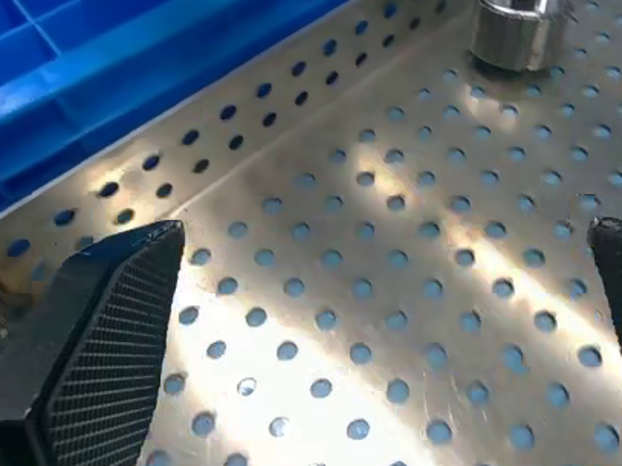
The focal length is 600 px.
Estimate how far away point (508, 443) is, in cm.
16.1
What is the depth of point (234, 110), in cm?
20.9
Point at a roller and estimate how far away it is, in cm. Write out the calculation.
Location: (520, 25)
Opposite edges: (474, 19), (563, 36)
Apparent span = sqrt((563 - 474)^2 + (36 - 19)^2) = 91 px
Real span: about 3.5 cm
Distance from the camera = focal length * real span / apparent span = 600 * 3.5 / 91 = 23.1 cm
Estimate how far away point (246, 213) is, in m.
0.214
